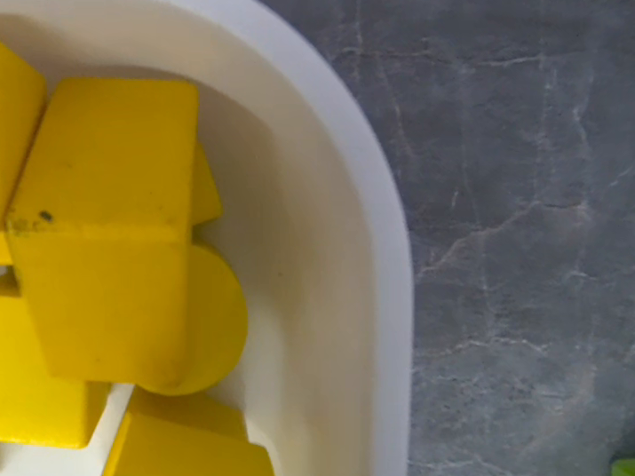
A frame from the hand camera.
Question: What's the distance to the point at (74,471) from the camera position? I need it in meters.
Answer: 0.147 m.

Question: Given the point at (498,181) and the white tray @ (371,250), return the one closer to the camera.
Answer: The white tray @ (371,250).

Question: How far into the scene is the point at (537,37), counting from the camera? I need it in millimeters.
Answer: 166 mm.

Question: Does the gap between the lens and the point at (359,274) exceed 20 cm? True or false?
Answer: False.

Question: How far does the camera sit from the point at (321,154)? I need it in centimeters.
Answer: 9.8 cm.

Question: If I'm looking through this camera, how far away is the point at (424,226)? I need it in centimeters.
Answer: 16.4 cm.

